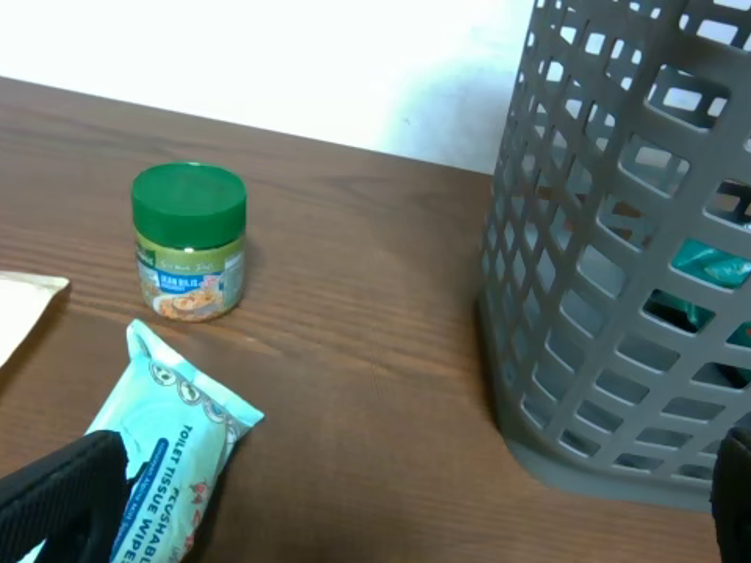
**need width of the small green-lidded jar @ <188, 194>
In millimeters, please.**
Approximately 61 millimeters.

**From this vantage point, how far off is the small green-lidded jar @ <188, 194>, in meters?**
About 0.297 meters.

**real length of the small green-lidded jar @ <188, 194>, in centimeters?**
around 9.9 centimeters

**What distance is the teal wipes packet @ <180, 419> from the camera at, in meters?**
It's about 0.224 meters away.

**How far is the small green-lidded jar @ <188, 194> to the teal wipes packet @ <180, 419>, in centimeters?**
It's about 13.6 centimeters.

